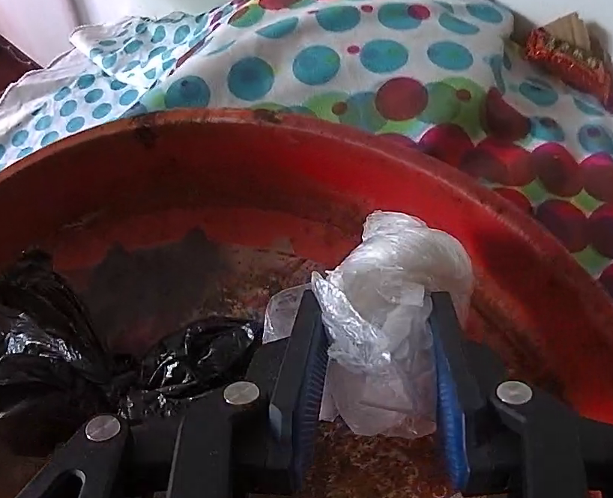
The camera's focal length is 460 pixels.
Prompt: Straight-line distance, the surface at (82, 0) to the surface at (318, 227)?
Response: 732 millimeters

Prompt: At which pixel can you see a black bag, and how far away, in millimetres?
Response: (61, 362), 131 millimeters

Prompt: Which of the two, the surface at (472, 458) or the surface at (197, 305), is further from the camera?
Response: The surface at (197, 305)

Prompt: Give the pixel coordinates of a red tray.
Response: (526, 235)

